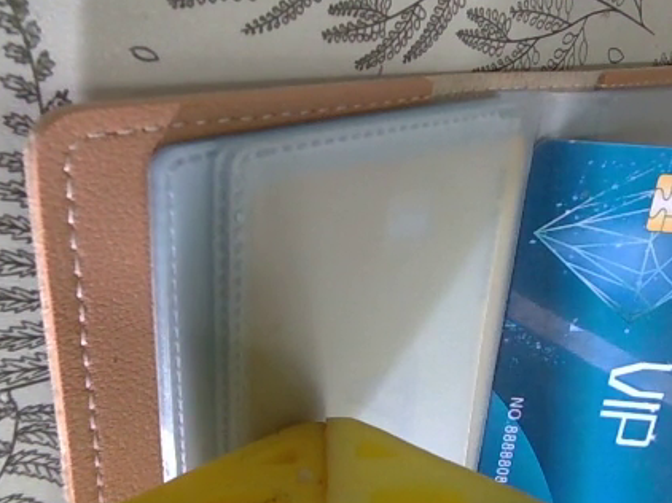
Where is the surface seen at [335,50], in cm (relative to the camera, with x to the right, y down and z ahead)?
(0.0, -2.8, 8.5)

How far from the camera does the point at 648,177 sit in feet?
0.36

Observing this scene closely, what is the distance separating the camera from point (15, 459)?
0.251 feet

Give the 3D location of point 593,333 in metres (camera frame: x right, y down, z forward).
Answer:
(0.050, 0.016, 0.123)

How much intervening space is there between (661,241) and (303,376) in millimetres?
72

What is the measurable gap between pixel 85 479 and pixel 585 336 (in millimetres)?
93

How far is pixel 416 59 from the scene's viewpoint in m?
0.10

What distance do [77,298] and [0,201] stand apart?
0.043 ft

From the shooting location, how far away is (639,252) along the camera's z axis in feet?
0.38

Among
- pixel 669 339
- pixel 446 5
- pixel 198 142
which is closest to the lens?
pixel 198 142

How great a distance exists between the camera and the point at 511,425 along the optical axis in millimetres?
132

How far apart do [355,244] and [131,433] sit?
39 millimetres

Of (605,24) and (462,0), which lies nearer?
(462,0)

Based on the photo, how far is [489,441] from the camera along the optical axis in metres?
0.13

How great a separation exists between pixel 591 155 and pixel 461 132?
0.100 feet

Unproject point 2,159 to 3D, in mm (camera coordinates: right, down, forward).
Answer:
(-35, -10, 64)

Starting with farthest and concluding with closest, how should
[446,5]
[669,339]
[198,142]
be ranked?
[669,339] → [446,5] → [198,142]

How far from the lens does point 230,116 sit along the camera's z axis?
0.235 ft

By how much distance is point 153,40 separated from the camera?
6.9 cm

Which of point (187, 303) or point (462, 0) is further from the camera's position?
point (462, 0)

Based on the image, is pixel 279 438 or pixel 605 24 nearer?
pixel 279 438

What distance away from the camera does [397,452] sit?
0.264ft

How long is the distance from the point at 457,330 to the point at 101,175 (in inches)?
2.74
